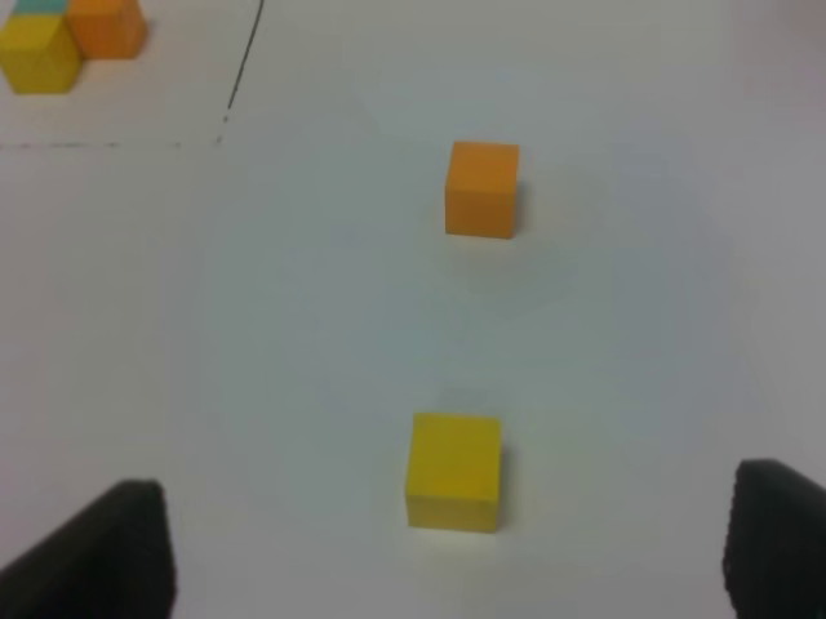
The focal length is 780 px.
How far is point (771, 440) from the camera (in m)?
0.327
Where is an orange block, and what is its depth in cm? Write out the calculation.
Position in the image: (480, 190)
Endpoints: (478, 235), (484, 143)
Apparent size = sqrt((484 - 478)^2 + (235 - 143)^2) = 92 px
Real size ≈ 4.5 cm
Depth = focal length * real size / apparent size = 780 * 4.5 / 92 = 38.2 cm
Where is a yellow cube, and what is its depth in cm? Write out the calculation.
Position in the image: (452, 489)
Endpoints: (449, 529), (458, 416)
Apparent size = sqrt((458 - 449)^2 + (529 - 416)^2) = 113 px
Real size ≈ 4.3 cm
Depth = focal length * real size / apparent size = 780 * 4.3 / 113 = 29.7 cm
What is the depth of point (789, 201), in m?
0.411
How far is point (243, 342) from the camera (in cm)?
36.0
